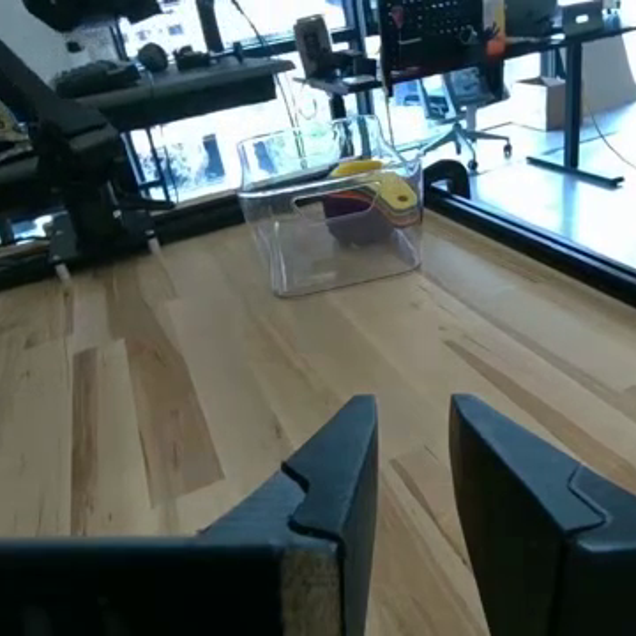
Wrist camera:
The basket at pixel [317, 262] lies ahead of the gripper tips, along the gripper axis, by 434 mm.
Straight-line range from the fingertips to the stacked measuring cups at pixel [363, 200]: 437 mm.
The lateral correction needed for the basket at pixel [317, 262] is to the left.
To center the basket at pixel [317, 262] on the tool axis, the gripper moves 57 mm to the left and 86 mm down.
